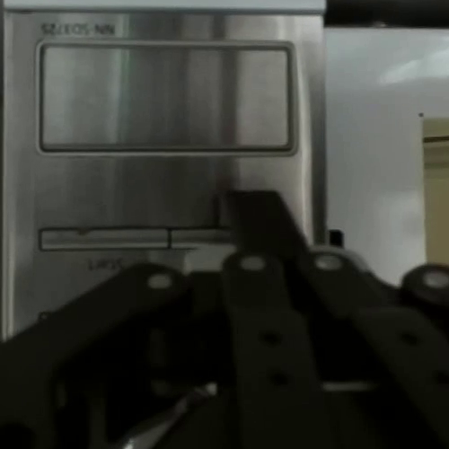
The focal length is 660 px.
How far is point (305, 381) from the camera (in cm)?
8.7
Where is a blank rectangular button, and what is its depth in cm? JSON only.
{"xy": [56, 238], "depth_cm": 16.9}
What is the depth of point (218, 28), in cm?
17.6
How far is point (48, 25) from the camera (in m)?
0.172
